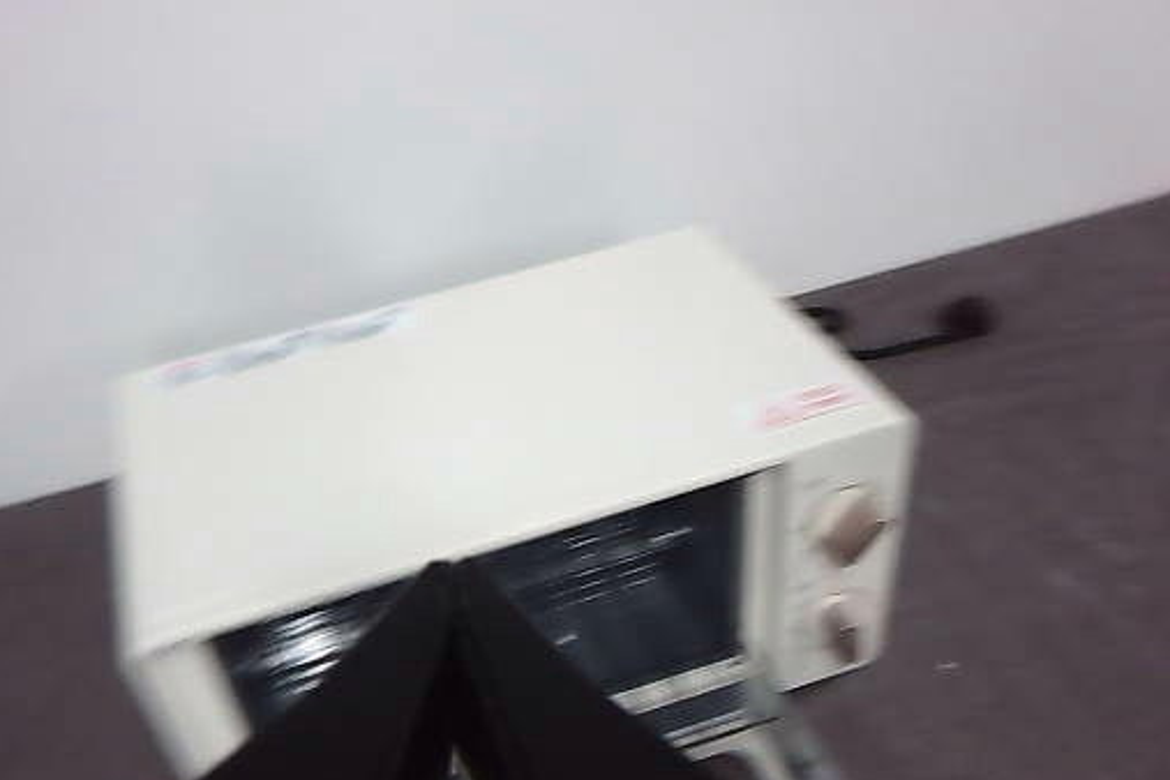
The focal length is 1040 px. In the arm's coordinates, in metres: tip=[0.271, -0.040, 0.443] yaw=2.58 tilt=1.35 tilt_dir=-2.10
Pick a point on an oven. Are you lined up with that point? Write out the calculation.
Oven: pixel (504, 418)
Spot straight below the gripper: below the image
Offset right in the image: about -0.002 m
Offset up in the image: about 0.337 m
Image right, in the arm's axes = (cos(yaw), sin(yaw)) = (cos(2.58), sin(2.58)) = (-0.846, 0.533)
Image up, in the arm's axes = (-sin(yaw), cos(yaw)) = (-0.533, -0.846)
Move = offset right * image right + offset up * image up = -0.002 * (-0.846, 0.533) + 0.337 * (-0.533, -0.846) = (-0.178, -0.286) m
New position = tip + move = (0.271, -0.040) + (-0.178, -0.286) = (0.093, -0.326) m
Length of the move = sqrt((-0.178)^2 + (-0.286)^2) = 0.337 m
Lined up (within 0.02 m)? 0.337 >= 0.02, so no
